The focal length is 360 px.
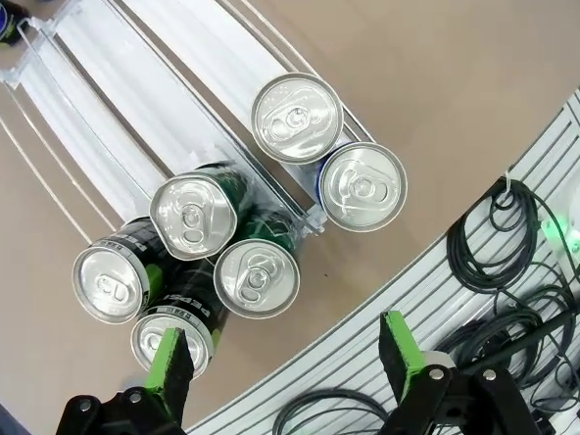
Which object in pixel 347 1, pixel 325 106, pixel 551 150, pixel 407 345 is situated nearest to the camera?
pixel 407 345

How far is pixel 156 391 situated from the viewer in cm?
9.9

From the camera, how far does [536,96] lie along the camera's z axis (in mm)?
316

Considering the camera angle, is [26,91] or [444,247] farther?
[444,247]

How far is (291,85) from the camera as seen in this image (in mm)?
187

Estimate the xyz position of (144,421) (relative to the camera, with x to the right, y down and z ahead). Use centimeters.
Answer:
(-4.0, 5.7, 8.1)

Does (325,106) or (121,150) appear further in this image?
(121,150)

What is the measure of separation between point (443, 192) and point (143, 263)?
11.23 inches

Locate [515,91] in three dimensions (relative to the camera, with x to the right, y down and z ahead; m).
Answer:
(0.247, -0.138, 0.316)

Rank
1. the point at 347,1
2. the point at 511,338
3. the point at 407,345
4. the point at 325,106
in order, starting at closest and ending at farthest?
the point at 407,345, the point at 325,106, the point at 347,1, the point at 511,338

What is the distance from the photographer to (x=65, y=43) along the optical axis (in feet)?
0.984

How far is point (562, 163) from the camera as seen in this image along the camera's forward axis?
0.471 m

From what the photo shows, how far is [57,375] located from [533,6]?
783 mm

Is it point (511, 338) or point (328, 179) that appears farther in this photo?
point (511, 338)

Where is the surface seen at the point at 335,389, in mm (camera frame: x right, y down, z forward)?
(77, 290, 549)

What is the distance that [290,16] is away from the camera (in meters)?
0.306

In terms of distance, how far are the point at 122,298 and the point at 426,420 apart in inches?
7.44

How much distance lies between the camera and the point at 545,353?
0.528m

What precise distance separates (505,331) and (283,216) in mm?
452

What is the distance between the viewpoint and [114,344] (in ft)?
1.229

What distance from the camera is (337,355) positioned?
538 millimetres

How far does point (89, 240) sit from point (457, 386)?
1.227 feet

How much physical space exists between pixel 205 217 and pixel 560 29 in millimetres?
456
